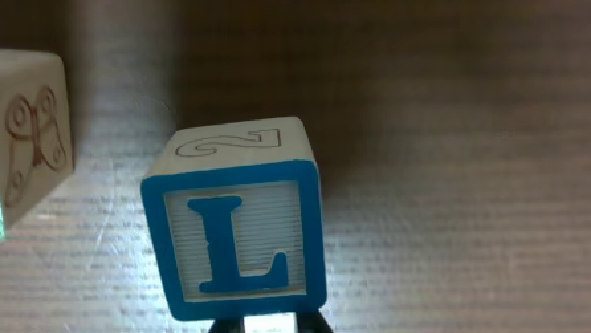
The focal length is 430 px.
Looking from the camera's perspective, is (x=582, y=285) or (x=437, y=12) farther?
(x=582, y=285)

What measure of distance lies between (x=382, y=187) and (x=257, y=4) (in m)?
0.051

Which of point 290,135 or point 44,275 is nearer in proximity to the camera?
point 290,135

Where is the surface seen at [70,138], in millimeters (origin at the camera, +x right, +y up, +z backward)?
(-52, 7, -96)

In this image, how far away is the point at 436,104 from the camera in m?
0.100

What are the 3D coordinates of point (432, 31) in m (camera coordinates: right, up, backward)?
(0.029, 0.029, -0.095)

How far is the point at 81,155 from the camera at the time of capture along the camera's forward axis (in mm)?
98

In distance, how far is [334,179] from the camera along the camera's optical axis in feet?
0.342

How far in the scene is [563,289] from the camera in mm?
119

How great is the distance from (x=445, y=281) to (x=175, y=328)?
7.4cm

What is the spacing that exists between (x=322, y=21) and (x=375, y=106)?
22mm

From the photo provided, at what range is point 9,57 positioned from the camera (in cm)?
8.1

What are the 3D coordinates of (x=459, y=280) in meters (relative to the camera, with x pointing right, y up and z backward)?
(0.043, -0.030, -0.116)

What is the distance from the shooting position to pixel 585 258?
116mm

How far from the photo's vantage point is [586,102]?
10.2 centimetres

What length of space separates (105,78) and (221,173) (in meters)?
0.043

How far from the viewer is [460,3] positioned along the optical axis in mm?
93

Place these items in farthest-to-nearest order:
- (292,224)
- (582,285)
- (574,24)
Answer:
(582,285) → (574,24) → (292,224)

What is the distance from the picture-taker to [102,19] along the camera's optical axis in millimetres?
88

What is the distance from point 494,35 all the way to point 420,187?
0.037 metres

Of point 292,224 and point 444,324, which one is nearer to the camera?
point 292,224

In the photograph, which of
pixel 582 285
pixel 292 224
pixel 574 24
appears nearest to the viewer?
pixel 292 224

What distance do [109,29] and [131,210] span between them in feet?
0.139
